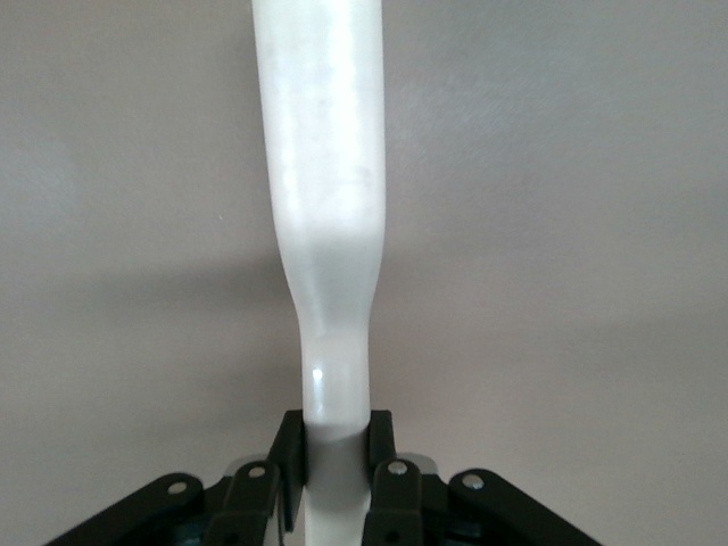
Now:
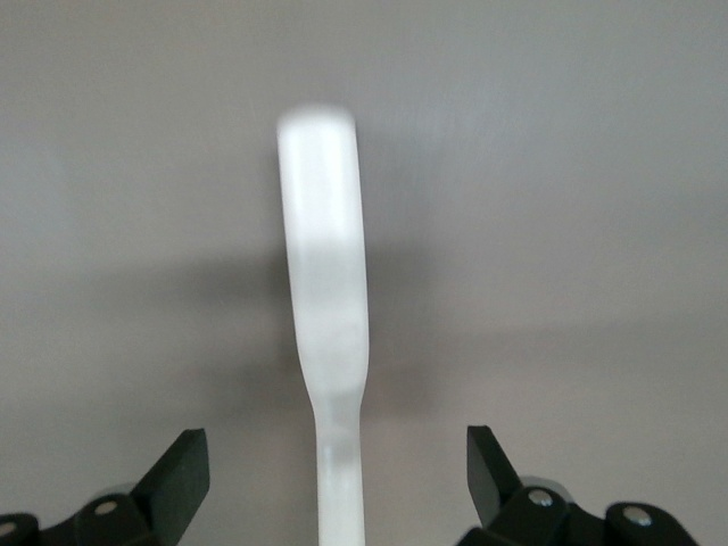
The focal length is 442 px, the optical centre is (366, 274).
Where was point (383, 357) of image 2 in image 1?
[394, 268]
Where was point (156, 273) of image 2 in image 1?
[142, 176]
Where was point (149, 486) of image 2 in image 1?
on the gripper
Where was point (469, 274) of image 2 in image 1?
[488, 171]
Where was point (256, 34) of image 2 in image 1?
out of view
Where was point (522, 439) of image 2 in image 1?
[549, 361]
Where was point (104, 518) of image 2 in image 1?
on the gripper
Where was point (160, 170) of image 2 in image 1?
[144, 57]
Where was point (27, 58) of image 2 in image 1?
out of view
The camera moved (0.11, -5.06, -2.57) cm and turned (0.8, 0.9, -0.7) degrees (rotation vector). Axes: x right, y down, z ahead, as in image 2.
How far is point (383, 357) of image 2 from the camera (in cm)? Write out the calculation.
Same point in image 1: (394, 268)
Lens distortion: small
Corrected for the turn = (394, 268) rotated by (-0.8, -0.9, 0.7) degrees = (387, 274)
Disparity in y = 274 − 357 = -83 px
Pixels from centre = 274 − 274 = 0 px
Depth = (focal length × move down − pixels from centre × move ahead) ÷ disparity = (442 × (-5.06) − 0 × (-2.57)) ÷ (-83) = (-2236.52 − 0) ÷ (-83) = -2236.52 ÷ (-83) = 26.9 cm
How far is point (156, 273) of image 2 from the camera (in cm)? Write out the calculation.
Same point in image 1: (142, 176)
Lens distortion: small
Corrected for the turn = (142, 176) rotated by (-0.8, -0.9, 0.7) degrees = (135, 179)
Disparity in y = 179 − 273 = -94 px
Pixels from centre = 179 − 274 = -95 px
Depth = (focal length × move down − pixels from centre × move ahead) ÷ disparity = (442 × (-5.06) − (-95) × (-2.57)) ÷ (-94) = (-2236.52 − 244.15) ÷ (-94) = -2480.67 ÷ (-94) = 26.4 cm
